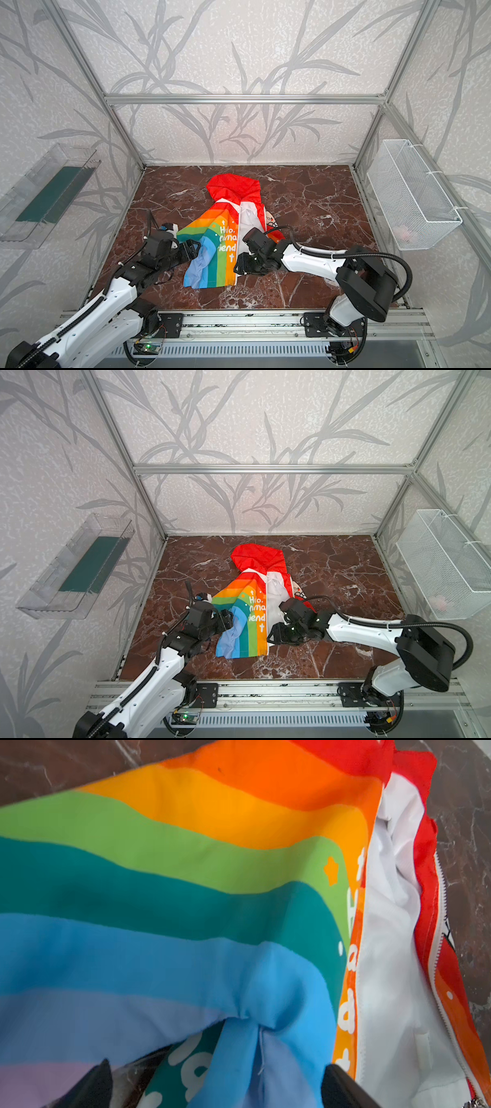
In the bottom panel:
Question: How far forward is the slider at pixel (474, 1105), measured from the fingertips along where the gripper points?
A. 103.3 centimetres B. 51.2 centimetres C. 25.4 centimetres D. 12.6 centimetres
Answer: D

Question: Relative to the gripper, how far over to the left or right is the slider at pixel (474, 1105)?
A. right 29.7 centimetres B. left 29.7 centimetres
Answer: A

